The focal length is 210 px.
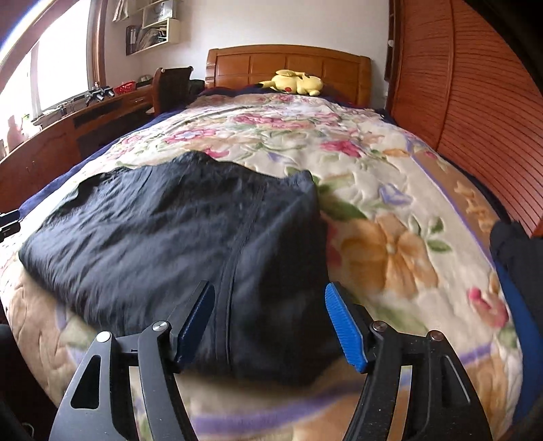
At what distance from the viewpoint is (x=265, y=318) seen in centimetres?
13.8

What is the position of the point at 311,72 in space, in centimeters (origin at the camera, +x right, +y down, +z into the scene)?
(35.0, -131.9, 134.9)

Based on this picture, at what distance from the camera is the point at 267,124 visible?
76.8 cm

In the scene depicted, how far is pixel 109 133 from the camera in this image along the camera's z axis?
1132mm

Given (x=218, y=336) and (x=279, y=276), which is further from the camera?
(x=279, y=276)

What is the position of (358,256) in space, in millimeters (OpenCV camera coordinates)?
(114, 33, 250)

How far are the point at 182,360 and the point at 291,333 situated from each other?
9.2 centimetres

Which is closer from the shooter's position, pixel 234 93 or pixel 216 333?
pixel 216 333

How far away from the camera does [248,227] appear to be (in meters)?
0.21

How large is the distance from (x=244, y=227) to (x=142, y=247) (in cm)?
10.8

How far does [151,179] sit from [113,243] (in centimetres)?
13.9

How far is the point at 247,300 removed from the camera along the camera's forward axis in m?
0.14

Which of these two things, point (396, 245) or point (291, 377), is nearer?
point (291, 377)

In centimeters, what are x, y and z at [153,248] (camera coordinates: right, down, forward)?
(-11.2, 1.7, 18.1)

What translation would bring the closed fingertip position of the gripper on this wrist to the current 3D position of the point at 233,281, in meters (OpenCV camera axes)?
(-0.028, 0.002, 0.027)

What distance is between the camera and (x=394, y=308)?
0.19 m

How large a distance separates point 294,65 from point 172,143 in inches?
55.78

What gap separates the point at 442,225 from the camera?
296 millimetres

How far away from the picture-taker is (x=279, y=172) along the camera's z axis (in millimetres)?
429

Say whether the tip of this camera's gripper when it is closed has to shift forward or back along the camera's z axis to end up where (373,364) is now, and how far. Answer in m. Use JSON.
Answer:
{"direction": "back", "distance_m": 0.075}

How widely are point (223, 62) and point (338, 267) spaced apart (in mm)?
1983

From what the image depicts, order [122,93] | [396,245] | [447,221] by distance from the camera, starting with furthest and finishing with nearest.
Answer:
[122,93], [447,221], [396,245]

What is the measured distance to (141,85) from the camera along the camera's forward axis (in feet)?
4.77

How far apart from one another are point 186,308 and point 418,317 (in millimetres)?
236

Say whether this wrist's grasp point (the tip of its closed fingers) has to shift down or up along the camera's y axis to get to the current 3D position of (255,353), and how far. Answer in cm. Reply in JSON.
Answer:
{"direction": "down", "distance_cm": 4.6}

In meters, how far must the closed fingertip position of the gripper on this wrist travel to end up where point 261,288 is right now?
0.02

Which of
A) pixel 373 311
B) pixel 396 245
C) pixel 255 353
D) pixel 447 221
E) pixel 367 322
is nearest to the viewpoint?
pixel 367 322
